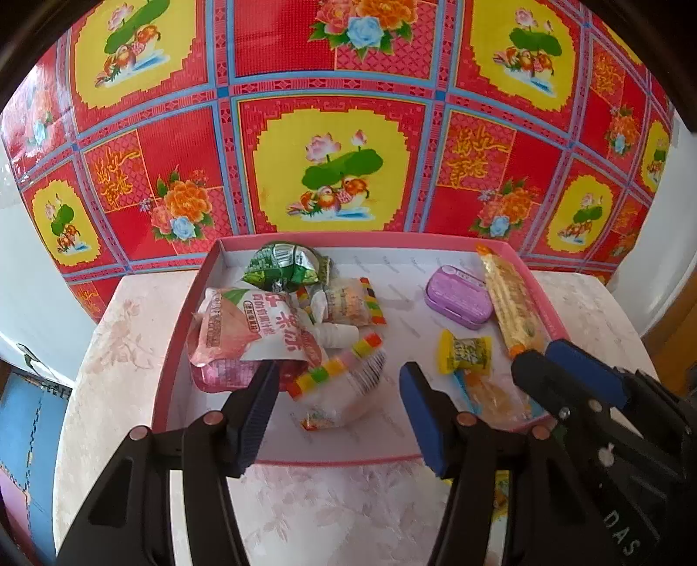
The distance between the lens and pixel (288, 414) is 146 mm.
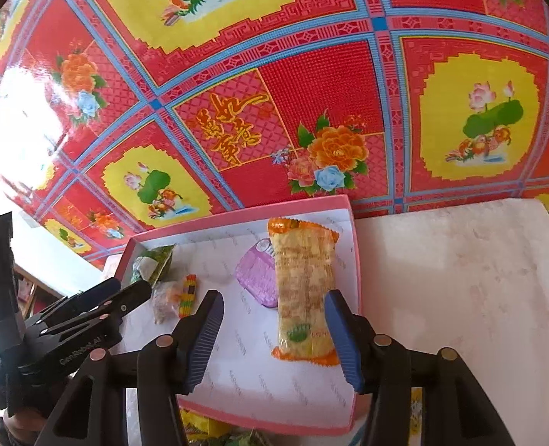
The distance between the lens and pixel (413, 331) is 130 mm.
